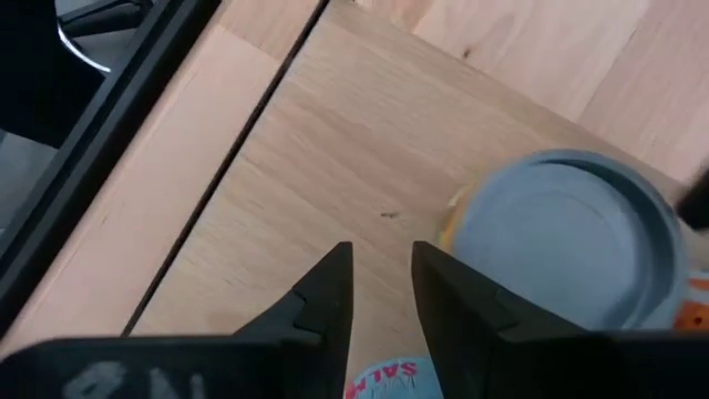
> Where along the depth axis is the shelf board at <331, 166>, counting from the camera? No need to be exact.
0.14 metres
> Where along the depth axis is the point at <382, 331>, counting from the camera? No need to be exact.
0.13 metres
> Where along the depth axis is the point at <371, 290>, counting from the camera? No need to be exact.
0.14 metres
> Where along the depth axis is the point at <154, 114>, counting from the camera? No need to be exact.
0.19 metres
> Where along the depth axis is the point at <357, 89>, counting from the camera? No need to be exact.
0.14 metres
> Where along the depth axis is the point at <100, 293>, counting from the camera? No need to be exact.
0.19 metres
